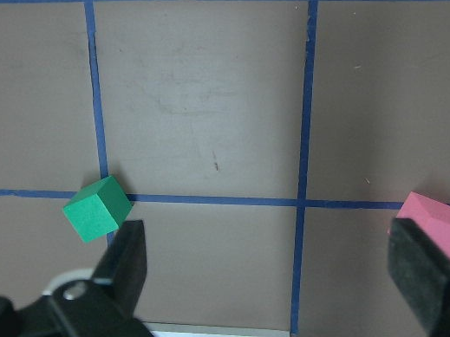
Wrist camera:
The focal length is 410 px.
Q: Straight-line distance from the fingertips of the gripper to the pink foam cube at pixel [445, 224]: greater than 22 centimetres? Answer yes or no.
A: Yes
Q: Someone wants to drag the green cube at pixel [96, 211] to the pink foam cube at pixel [445, 224]. Do they drag it right or left in the picture?
A: right
